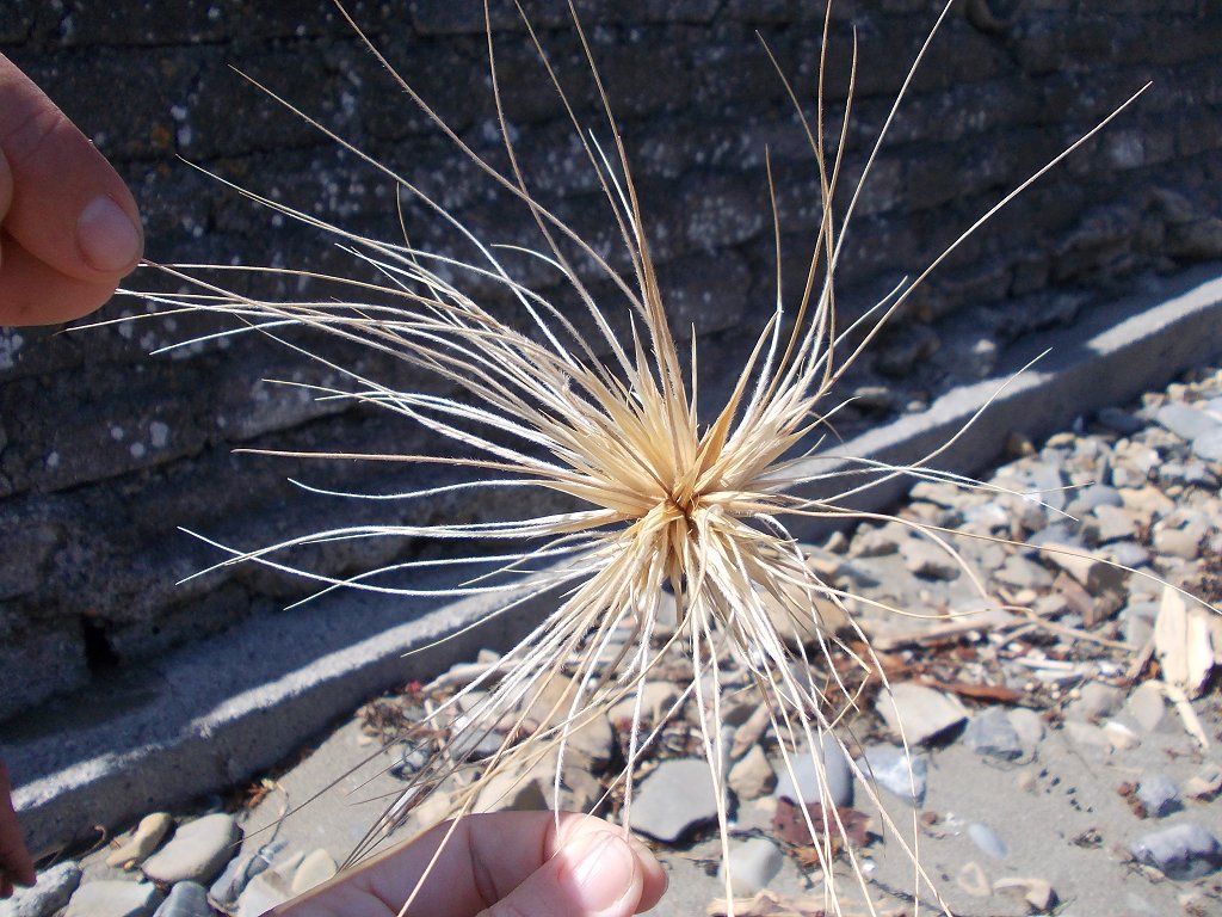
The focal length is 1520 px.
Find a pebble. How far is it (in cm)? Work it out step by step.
Location: (196, 851)
Endpoints: (149, 877), (238, 826)
Size in pixels = √((238 - 149)² + (877 - 826)²) = 103 px
Actual size ≈ 6.5 cm
Distance from the camera = focal length · actual size / size in pixels = 1520 · 6.5 / 103 = 95.9 cm
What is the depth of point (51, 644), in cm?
101.6
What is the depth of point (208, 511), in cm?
107.3
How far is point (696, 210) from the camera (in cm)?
127.5
